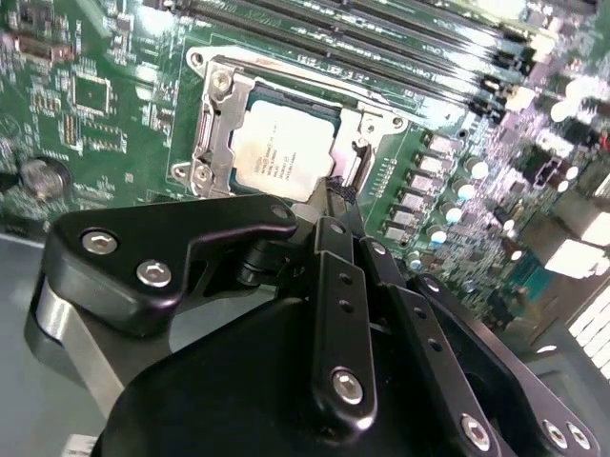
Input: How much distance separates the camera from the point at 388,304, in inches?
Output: 3.8 in
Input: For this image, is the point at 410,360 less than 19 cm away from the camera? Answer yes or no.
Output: Yes
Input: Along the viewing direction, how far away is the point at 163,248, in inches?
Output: 3.1 in
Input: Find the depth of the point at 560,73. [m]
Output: 0.162 m
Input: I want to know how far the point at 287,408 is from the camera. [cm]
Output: 6.3 cm
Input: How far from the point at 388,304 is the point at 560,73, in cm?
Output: 14.0 cm
